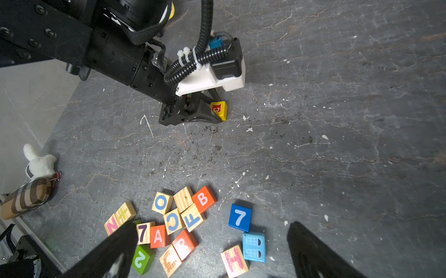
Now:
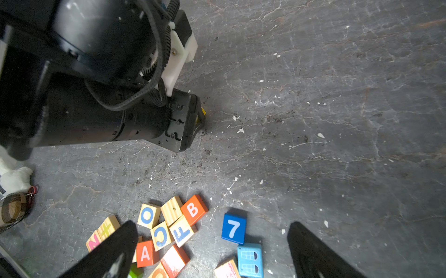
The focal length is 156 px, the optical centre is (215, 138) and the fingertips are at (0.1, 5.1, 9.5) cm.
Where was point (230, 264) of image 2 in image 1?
[236, 250]
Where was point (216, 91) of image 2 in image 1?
[228, 92]
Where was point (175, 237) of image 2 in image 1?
[186, 223]
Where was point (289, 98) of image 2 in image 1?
[296, 101]
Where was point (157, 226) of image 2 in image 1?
[170, 212]
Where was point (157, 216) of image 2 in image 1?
[169, 204]
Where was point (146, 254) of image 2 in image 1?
[159, 237]
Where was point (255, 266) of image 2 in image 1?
[258, 252]
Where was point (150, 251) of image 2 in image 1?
[163, 234]
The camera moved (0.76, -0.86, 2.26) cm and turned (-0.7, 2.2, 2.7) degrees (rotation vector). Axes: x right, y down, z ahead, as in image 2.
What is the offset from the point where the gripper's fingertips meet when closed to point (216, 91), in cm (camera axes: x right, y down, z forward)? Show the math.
Match in image 1: (228, 92)
Lens distortion: small
Without the rotation = (228, 92) rotated by (0.7, -2.2, -2.7) degrees = (220, 90)
Disparity in x = 220 - 216 = 4 px, too small to triangulate
Depth by eye ≈ 29.2 cm
Right of the camera ≈ 0.3 cm
Down from the camera ≈ -8.3 cm
Offset = (right, down, depth) - fingertips = (0.3, -8.3, 29.2) - (0.1, 5.1, 9.5) = (0.2, -13.4, 19.7) cm
Would the fingertips close on that exact spot? no
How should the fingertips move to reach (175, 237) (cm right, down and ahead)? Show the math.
Match in image 1: (186, 223)
Lens distortion: small
Without the rotation = (186, 223) rotated by (0.7, -2.2, -2.7) degrees = (184, 223)
Disparity in y = 223 - 237 = -14 px
Pixels from centre = 223 - 138 = 85 px
Depth = (focal length × move down - pixels from centre × move ahead) / disparity = (156 × (-0.86) - 85 × 2.26) / (-14) = (-134.16 - 192.1) / (-14) = -326.26 / (-14) = 23.3 cm
Right of the camera ≈ -5.8 cm
Down from the camera ≈ 13.7 cm
Offset = (right, down, depth) - fingertips = (-5.8, 13.7, 23.3) - (0.1, 5.1, 9.5) = (-5.9, 8.6, 13.8) cm
Would the fingertips close on that exact spot? no
